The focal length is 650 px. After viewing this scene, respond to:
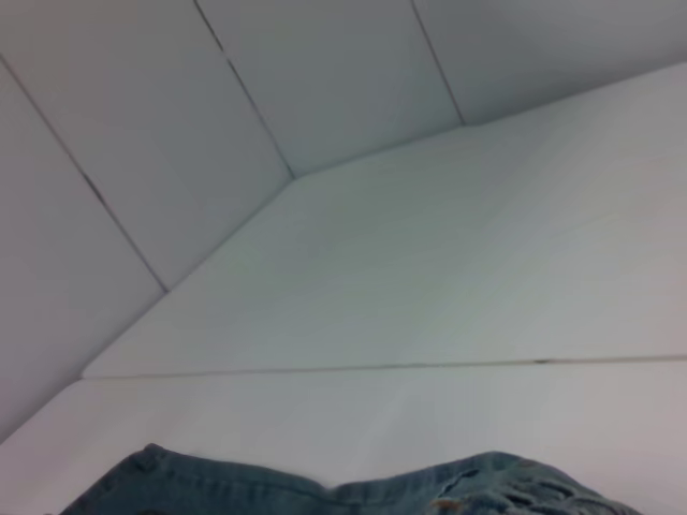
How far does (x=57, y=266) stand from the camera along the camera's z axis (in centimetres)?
92.5

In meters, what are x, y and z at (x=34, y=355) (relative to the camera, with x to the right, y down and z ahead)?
(-0.430, 0.132, 0.897)

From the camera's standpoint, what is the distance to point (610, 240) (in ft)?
1.87

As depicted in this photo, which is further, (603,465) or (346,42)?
(346,42)

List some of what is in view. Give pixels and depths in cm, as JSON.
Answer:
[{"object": "shorts", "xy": [321, 495], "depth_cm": 45.7}, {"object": "paneled wall", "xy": [214, 129], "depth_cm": 113.5}]

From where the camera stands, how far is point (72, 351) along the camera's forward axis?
3.070ft

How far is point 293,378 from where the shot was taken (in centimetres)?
62.8

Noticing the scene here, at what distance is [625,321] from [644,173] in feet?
0.77

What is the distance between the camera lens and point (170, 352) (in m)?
0.83

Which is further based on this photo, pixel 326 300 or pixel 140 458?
pixel 326 300

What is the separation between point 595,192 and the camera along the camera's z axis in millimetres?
660

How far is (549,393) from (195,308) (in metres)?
0.60

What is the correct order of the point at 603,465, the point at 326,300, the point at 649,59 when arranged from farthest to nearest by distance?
1. the point at 649,59
2. the point at 326,300
3. the point at 603,465

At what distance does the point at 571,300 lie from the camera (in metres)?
0.52

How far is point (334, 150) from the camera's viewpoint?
119.1cm

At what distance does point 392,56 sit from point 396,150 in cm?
17.0

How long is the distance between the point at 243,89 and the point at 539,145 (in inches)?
22.99

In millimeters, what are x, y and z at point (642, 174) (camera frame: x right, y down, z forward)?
(288, -84, 646)
